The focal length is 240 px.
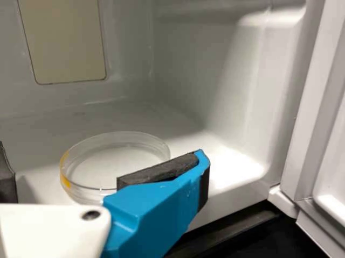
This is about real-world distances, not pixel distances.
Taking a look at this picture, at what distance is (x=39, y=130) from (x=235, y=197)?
26.4 centimetres

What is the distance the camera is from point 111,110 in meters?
0.401

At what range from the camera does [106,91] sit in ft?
1.379

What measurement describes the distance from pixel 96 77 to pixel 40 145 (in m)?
0.160

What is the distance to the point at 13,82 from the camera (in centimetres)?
35.5

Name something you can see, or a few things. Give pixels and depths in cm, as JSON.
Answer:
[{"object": "petri dish", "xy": [116, 164], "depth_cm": 24.0}]

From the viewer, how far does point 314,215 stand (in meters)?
0.198

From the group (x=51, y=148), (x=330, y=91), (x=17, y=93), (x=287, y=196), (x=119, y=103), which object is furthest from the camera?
(x=119, y=103)

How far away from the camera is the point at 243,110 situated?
24.9cm

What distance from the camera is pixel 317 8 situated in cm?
17.3

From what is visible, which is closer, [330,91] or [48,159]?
[330,91]

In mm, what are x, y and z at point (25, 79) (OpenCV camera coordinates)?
(-214, -71, 360)

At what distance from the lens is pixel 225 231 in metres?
0.228

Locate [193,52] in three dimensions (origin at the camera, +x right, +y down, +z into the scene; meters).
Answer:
(0.030, -0.099, 0.323)

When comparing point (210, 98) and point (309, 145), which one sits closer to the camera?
point (309, 145)

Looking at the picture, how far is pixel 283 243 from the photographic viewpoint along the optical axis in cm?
25.1

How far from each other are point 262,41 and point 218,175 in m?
0.127

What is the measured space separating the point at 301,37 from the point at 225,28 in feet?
0.299
